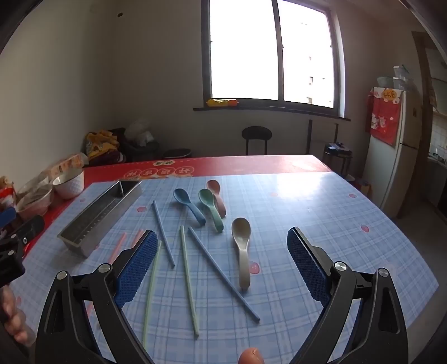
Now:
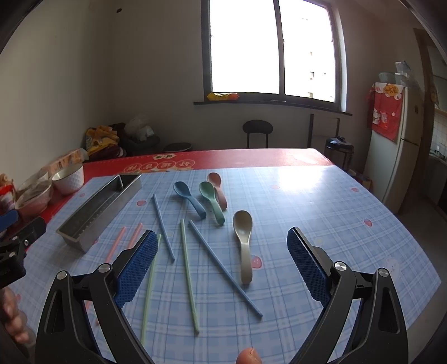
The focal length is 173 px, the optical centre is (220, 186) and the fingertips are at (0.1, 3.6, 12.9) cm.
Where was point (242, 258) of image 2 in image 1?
[240, 263]
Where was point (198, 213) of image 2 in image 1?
[198, 220]
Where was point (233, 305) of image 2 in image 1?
[232, 309]
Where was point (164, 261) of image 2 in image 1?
[165, 266]
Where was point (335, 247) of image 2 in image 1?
[332, 253]
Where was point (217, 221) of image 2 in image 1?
[216, 227]
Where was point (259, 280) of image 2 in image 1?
[257, 286]
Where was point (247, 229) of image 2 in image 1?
[246, 235]
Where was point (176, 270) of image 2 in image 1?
[176, 275]
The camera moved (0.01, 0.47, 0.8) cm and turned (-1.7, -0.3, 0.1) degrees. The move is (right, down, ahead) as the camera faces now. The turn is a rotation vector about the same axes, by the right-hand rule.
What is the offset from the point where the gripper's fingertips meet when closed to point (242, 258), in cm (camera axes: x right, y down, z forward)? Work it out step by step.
Match in image 1: (240, 263)
Lens distortion: small
Corrected for the turn = (240, 263) rotated by (1.7, 0.3, -0.1) degrees = (241, 257)
Parallax in x = 241 - 242 = -1 px, too small to triangulate
Estimated depth ≈ 23.7 cm
Right of the camera ≈ 3.2 cm
Down from the camera ≈ 10.5 cm
From the fingertips = (right, down, depth) - fingertips = (3.2, 10.5, 23.7) - (0.1, 3.6, 12.9) = (3.1, 6.9, 10.8) cm
Between the fingers? no
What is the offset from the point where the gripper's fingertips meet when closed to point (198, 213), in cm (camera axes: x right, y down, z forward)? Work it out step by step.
Match in image 1: (198, 220)
Lens distortion: small
Corrected for the turn = (198, 220) rotated by (1.7, 0.3, -0.1) degrees = (199, 215)
Parallax in y = 215 - 213 = 2 px, too small to triangulate
Estimated depth ≈ 34.8 cm
Right of the camera ≈ -4.4 cm
Down from the camera ≈ 5.6 cm
From the fingertips = (right, down, depth) - fingertips = (-4.4, 5.6, 34.8) - (0.1, 3.6, 12.9) = (-4.5, 2.0, 21.9) cm
Between the fingers? no
